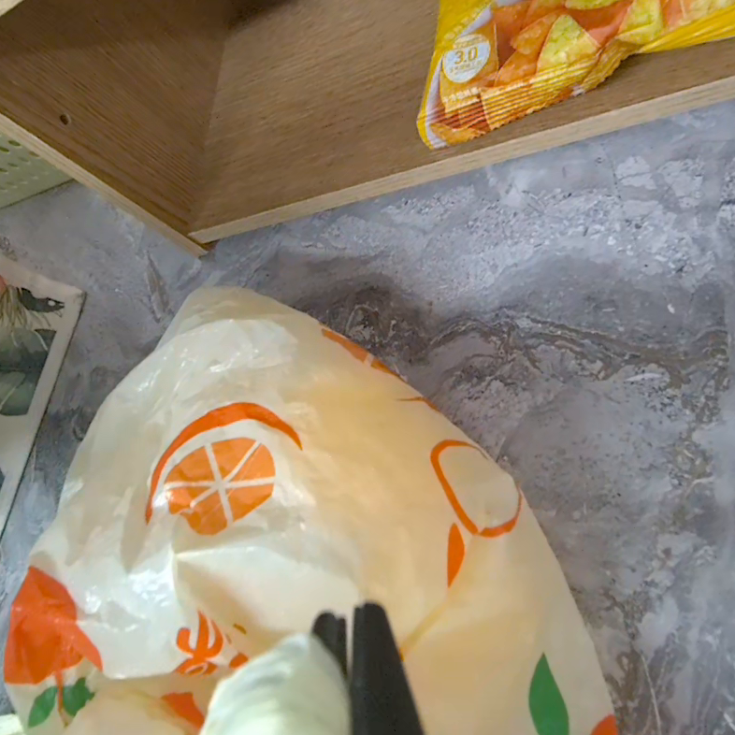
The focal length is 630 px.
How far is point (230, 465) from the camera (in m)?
0.171
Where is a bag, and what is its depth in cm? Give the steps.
Pixel: (275, 492)
Opposite edges: (28, 572), (561, 572)
Size in pixels = 561 − 28 = 533 px
Real size ≈ 14.8 cm
Distance = focal length × real size / size in pixels = 630 × 14.8 / 533 = 17.5 cm
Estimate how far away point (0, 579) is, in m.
0.362
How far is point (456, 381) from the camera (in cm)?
25.0
